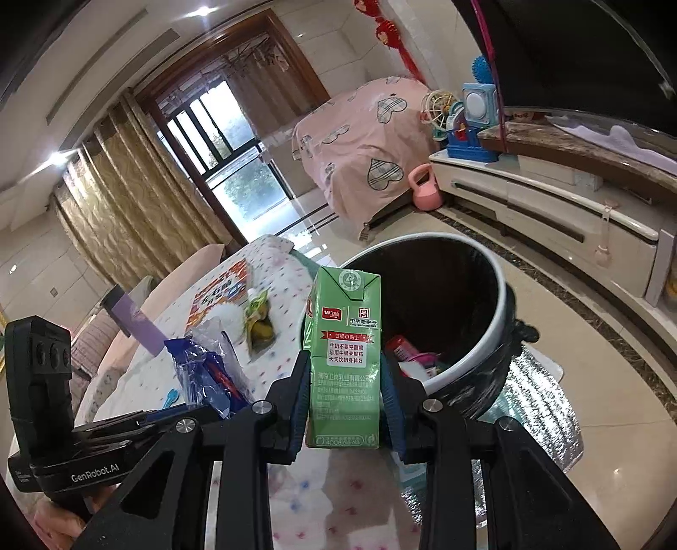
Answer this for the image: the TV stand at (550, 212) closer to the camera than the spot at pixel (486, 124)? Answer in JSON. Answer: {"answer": true}
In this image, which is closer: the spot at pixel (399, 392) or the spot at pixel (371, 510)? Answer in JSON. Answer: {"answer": "spot at pixel (399, 392)"}
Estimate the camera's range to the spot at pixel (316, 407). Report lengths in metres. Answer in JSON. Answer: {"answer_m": 0.100}
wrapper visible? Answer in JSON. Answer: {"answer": true}
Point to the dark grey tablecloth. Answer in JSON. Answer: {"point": null}
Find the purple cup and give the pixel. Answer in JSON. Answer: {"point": [131, 322]}
